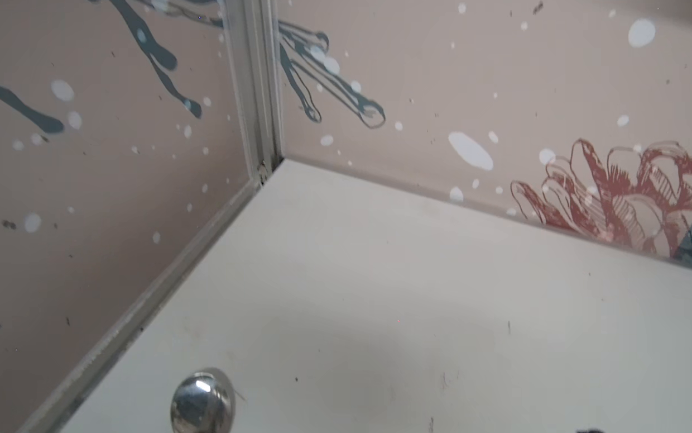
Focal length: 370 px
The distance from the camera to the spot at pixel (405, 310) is 0.342 m.
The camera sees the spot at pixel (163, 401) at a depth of 0.285 m.
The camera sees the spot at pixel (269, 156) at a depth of 0.525 m.
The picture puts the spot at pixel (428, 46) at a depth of 0.415 m.
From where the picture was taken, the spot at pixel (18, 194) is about 0.288 m away.
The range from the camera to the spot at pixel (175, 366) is 0.304 m.
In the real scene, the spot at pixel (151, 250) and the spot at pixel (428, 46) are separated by 0.350 m, point to point.
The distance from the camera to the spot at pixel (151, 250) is 0.403 m.
